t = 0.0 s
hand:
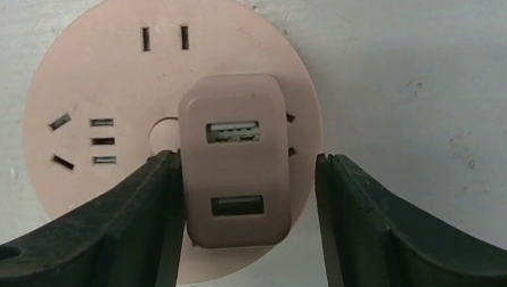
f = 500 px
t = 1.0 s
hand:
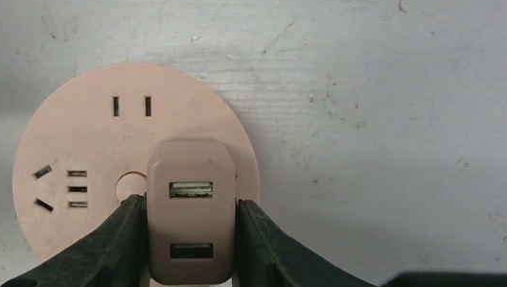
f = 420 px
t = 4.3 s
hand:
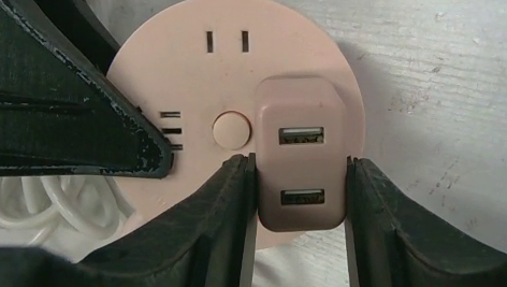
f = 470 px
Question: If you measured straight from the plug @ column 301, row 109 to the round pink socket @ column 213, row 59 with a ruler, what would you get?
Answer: 4.9 cm

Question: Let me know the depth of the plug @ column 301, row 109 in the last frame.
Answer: 13.4 cm

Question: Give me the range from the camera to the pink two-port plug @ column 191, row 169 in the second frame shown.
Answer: 12.7 cm

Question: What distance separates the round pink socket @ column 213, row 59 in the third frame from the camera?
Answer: 16.9 cm

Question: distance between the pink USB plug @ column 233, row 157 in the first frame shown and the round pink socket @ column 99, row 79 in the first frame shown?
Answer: 5.9 cm

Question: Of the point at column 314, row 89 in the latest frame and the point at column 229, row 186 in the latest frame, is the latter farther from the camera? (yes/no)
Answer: no

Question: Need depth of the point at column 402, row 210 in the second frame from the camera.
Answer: 20.3 cm

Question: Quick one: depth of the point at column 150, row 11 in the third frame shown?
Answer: 28.3 cm

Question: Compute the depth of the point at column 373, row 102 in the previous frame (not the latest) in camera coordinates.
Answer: 20.5 cm

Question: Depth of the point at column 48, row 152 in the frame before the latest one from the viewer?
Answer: 15.5 cm

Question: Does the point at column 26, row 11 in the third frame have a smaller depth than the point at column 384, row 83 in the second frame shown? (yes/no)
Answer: yes

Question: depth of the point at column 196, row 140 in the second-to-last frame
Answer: 14.6 cm

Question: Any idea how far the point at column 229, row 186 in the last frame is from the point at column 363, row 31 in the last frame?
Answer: 13.5 cm

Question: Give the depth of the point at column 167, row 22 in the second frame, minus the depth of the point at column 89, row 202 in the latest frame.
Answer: -8.6 cm

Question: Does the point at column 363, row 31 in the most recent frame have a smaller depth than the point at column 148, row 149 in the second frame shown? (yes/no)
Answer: no

